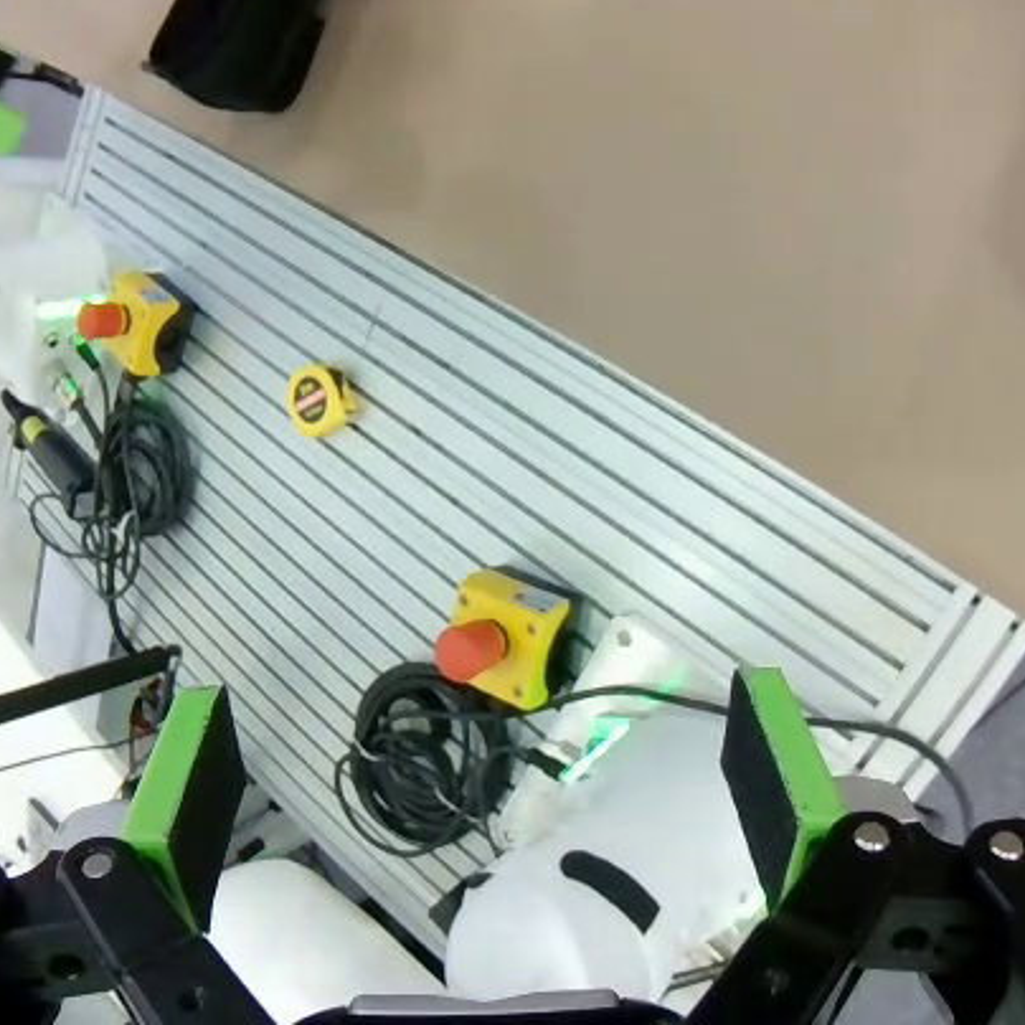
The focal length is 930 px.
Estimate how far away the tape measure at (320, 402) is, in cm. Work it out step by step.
True size ≈ 6.0 cm
Endpoints: (303, 368), (334, 430)
Apparent size = sqrt((334 - 303)^2 + (430 - 368)^2) = 69 px
Depth = focal length * true size / apparent size = 930 * 6.0 / 69 = 80.9 cm
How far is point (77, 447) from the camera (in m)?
1.01
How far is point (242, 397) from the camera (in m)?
0.85
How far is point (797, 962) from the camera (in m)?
0.08
